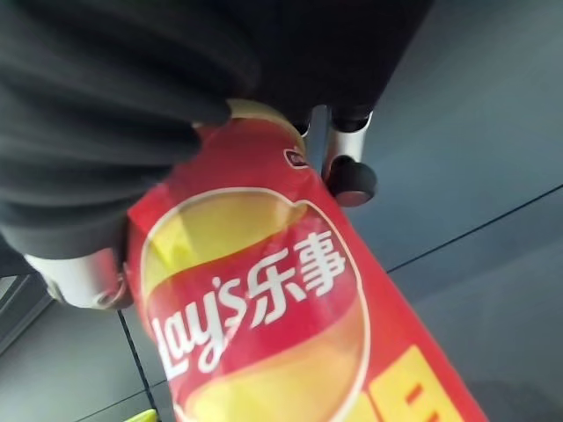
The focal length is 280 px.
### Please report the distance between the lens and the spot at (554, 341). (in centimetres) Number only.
22.9

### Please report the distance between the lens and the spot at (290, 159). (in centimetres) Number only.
8.2

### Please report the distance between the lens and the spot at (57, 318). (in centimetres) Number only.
63.5

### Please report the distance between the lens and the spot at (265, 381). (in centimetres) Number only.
6.2

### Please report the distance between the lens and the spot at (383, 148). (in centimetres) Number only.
30.4

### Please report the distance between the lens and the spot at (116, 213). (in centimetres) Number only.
6.9

